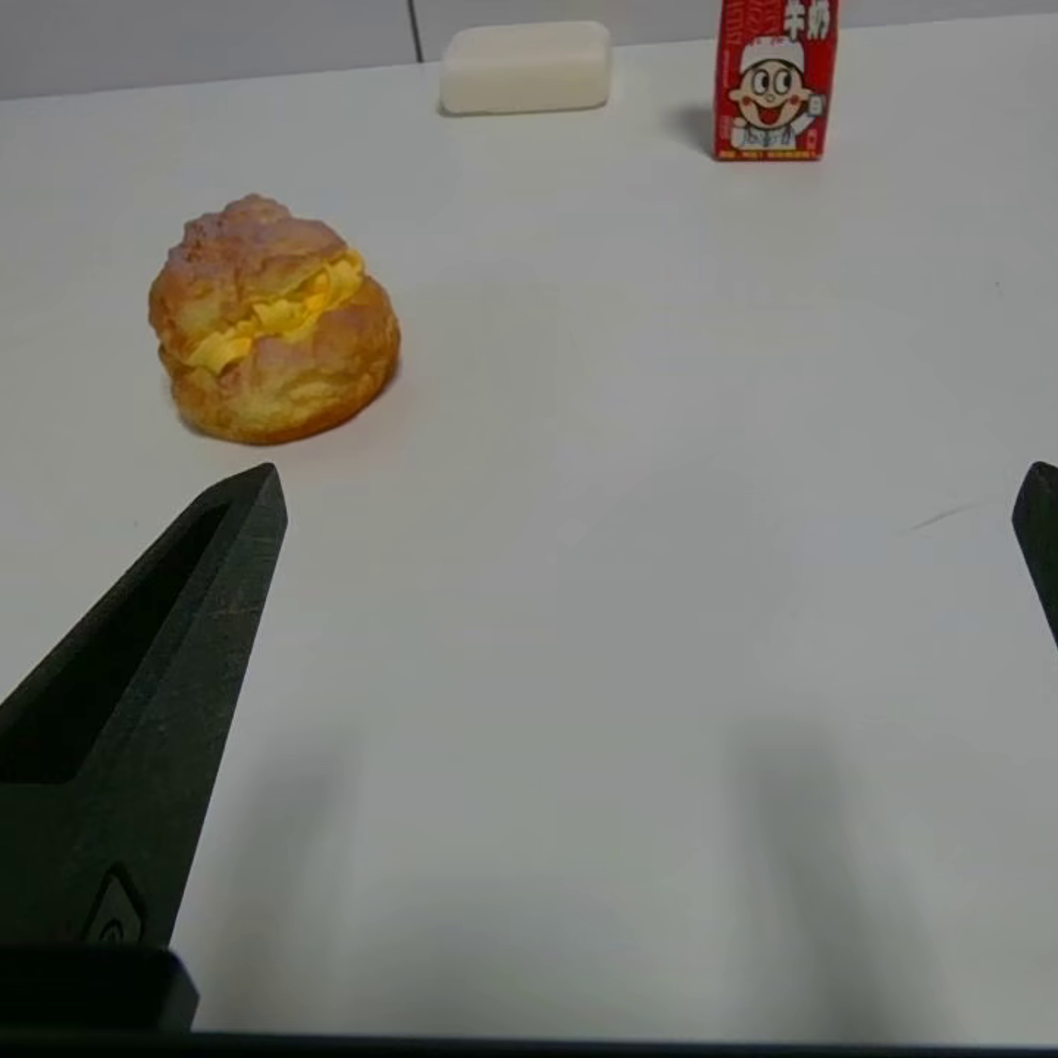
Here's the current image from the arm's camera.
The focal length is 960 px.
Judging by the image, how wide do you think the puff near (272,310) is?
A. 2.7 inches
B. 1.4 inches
A. 2.7 inches
